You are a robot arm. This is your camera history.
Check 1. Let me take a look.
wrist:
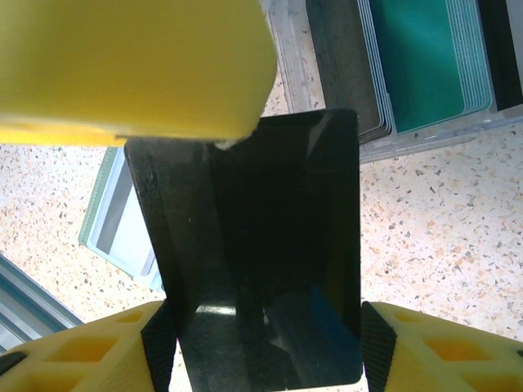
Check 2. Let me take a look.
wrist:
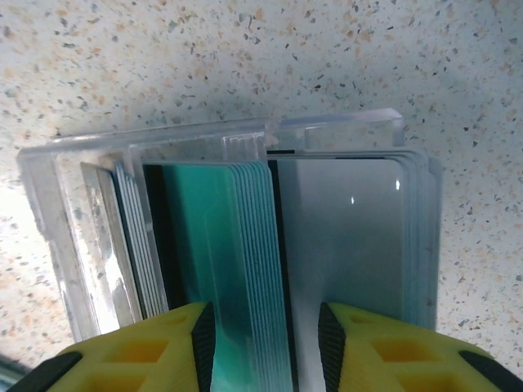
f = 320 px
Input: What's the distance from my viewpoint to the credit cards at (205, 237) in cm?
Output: 9.1
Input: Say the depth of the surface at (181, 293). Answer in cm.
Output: 11.1
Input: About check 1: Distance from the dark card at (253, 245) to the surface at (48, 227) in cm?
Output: 25.7
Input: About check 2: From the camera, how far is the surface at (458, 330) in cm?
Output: 16.7
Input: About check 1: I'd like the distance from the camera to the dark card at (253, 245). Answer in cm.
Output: 8.1
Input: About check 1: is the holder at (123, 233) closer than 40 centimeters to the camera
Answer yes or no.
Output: yes
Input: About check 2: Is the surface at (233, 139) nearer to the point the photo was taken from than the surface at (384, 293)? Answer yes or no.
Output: no
